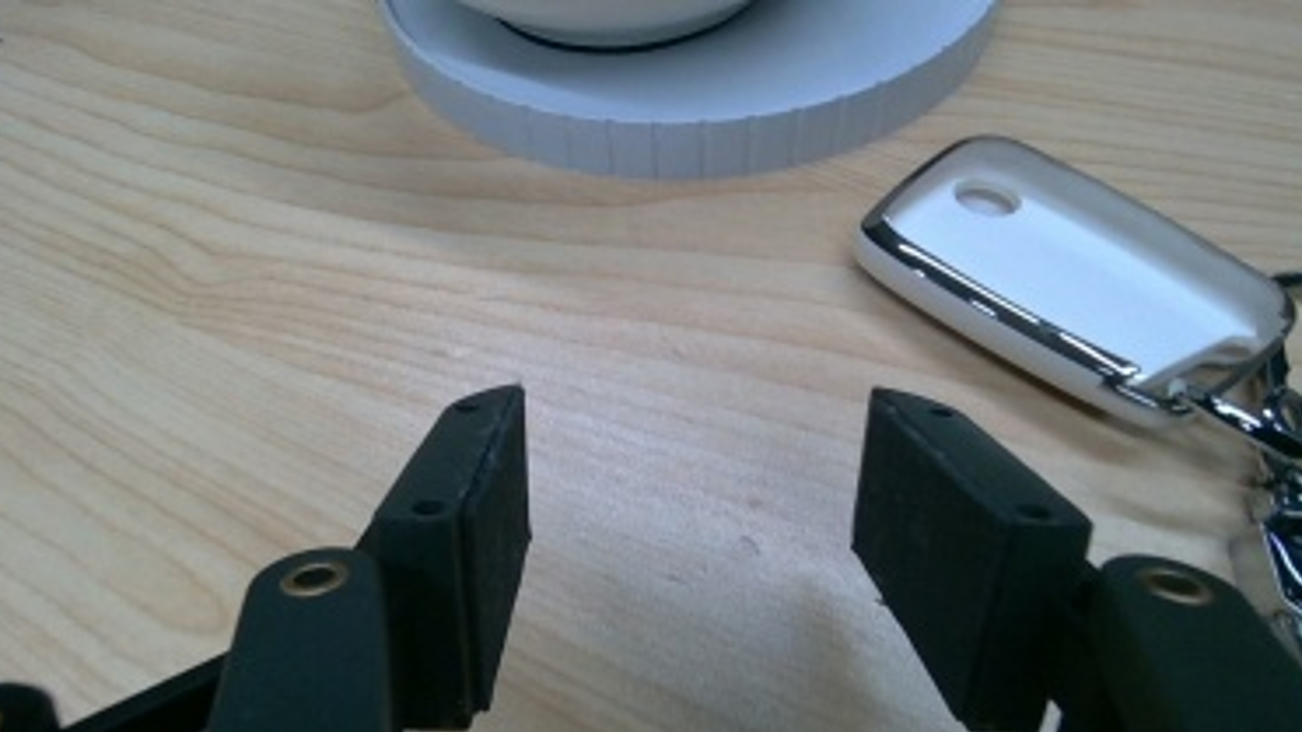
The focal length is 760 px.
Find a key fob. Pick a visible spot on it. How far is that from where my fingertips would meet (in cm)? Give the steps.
Where the fingertips would meet: pixel (692, 464), depth ≈ 11.2 cm
Key fob: pixel (1023, 253), depth ≈ 13.8 cm
Forward = object depth - fingertip depth = 13.8 - 11.2 = 2.6 cm
Right of the fingertips ≈ 6.2 cm
Down from the fingertips ≈ -3.7 cm
Straight-line distance = √(forward² + right² + down²) = √(2.6² + 6.2² + (-3.7)²) = 7.7 cm
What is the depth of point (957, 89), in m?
0.18
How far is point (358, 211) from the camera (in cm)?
17.5
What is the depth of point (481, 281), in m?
0.16
